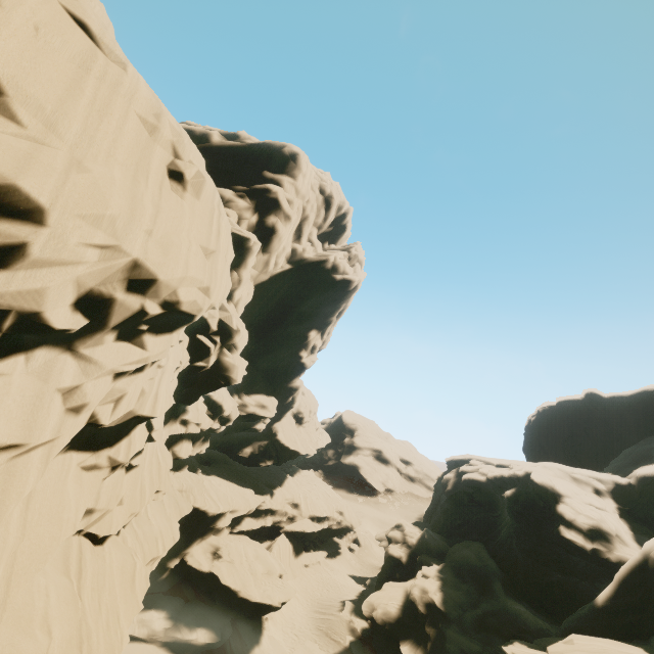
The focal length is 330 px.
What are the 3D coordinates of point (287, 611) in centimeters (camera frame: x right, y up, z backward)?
(-387, -2796, -3212)

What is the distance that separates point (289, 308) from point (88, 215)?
30.1 m

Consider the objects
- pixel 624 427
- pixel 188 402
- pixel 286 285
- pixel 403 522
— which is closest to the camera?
pixel 188 402

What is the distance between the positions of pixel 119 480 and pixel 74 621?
16.3 feet

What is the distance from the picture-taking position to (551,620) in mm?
27719

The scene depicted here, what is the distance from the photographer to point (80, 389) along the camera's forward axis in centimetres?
836

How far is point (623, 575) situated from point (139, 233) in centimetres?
3433

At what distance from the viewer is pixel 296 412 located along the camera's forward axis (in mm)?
52156

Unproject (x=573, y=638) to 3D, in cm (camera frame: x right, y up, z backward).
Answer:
(1492, -1881, -1977)

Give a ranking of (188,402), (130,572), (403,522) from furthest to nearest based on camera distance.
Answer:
1. (403,522)
2. (188,402)
3. (130,572)

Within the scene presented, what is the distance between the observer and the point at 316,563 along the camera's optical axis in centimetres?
4253

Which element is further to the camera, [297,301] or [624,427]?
[624,427]

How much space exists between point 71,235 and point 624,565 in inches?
1386

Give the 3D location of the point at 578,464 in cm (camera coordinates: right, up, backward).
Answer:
(3589, -1958, -4659)

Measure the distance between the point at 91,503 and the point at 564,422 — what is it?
59785 mm

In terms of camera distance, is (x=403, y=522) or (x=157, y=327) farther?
(x=403, y=522)

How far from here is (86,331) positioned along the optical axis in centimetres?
844

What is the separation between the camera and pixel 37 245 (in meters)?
6.55

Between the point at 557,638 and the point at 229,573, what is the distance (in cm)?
2428

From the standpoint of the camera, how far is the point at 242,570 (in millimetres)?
28984

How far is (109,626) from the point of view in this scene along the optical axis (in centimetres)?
1012

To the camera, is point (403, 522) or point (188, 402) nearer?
point (188, 402)

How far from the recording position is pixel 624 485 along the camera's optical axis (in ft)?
106
